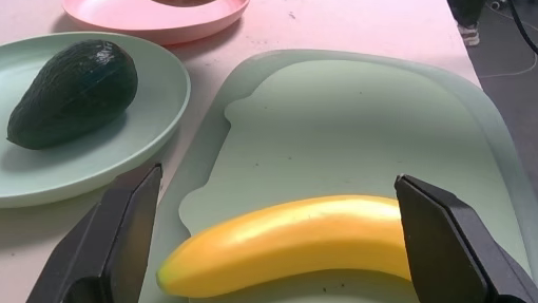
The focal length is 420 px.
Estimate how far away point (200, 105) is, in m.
0.326
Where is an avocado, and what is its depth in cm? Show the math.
Pixel: (83, 88)
Edge pixels: (7, 129), (132, 60)
Apparent size = √((132 − 7)² + (129 − 60)²) = 143 px
Physical size ≈ 8.9 cm
Depth = focal length × physical size ÷ apparent size = 420 × 8.9 ÷ 143 = 26.1 cm
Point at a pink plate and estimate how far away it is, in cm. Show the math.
Pixel: (100, 1)
Edge pixels: (63, 1), (240, 16)
Apparent size = √((240 − 63)² + (16 − 1)²) = 178 px
Physical size ≈ 18.2 cm
Depth = focal length × physical size ÷ apparent size = 420 × 18.2 ÷ 178 = 42.9 cm
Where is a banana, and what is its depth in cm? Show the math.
Pixel: (346, 230)
Edge pixels: (277, 206), (283, 276)
Apparent size = √((283 − 277)² + (276 − 206)²) = 70 px
Physical size ≈ 3.3 cm
Depth = focal length × physical size ÷ apparent size = 420 × 3.3 ÷ 70 = 19.8 cm
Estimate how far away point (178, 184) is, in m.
0.261
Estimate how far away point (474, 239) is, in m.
0.089
